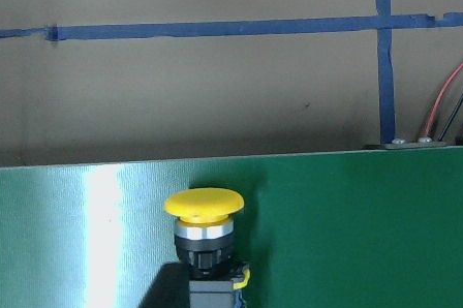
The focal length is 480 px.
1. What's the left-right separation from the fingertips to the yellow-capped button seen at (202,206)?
59 mm to the left.
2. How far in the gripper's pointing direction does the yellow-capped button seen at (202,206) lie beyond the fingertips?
Around 80 mm forward.
